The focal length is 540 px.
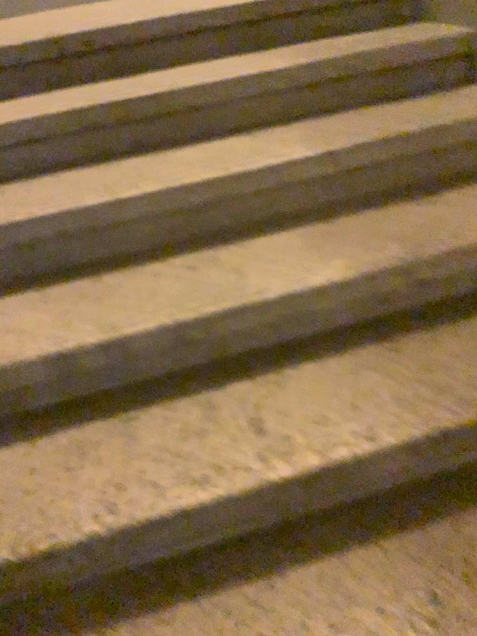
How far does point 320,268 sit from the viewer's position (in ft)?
3.83

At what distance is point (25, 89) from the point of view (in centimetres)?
168

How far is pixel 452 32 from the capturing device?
5.30ft

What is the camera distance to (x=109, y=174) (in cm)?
140

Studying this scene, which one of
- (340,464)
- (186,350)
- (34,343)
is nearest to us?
(340,464)

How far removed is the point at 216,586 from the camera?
91 cm

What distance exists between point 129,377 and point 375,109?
1039 mm

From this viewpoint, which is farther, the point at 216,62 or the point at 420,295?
the point at 216,62

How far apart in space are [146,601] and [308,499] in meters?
0.33

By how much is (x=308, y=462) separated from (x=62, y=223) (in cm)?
81

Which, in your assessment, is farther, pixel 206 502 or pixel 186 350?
pixel 186 350

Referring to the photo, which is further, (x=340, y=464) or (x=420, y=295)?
(x=420, y=295)

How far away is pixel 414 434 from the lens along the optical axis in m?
0.96

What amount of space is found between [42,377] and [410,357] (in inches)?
29.9

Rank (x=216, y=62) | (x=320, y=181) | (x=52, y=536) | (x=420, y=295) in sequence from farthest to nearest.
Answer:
(x=216, y=62), (x=320, y=181), (x=420, y=295), (x=52, y=536)

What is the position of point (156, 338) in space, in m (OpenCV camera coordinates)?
(-0.16, 0.05, 1.08)

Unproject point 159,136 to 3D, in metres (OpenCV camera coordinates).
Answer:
(-0.23, -0.50, 1.55)

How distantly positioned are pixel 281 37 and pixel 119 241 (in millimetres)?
1001

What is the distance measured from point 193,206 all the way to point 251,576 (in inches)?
33.7

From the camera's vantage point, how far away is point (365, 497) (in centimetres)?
99

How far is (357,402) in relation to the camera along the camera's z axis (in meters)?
1.03

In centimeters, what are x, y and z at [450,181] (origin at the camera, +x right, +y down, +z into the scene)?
(57, -35, 145)

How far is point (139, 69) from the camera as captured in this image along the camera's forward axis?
175 centimetres
